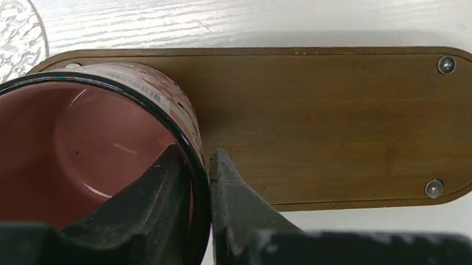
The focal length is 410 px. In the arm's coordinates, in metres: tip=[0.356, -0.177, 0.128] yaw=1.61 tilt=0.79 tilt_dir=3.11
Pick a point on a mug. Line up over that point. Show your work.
Mug: at (26, 152)
Where the gripper would land: (194, 120)
Error right in the picture ≈ -0.074 m
Error up in the picture ≈ -0.005 m
Picture right, in the arm's axes = (cos(yaw), sin(yaw)) = (cos(1.61), sin(1.61)) = (-0.039, 0.999)
Picture up, in the arm's axes = (-sin(yaw), cos(yaw)) = (-0.999, -0.039)
Move = error right × picture right + error up × picture up = -0.074 × (-0.039, 0.999) + (-0.005) × (-0.999, -0.039) = (0.008, -0.074) m
Goal = tip + move = (0.356, -0.177) + (0.008, -0.074) = (0.364, -0.251) m
Distance to move = √(0.008² + (-0.074)²) = 0.074 m
Lined up already (within 0.02 m)? 0.074 ≥ 0.02, so no
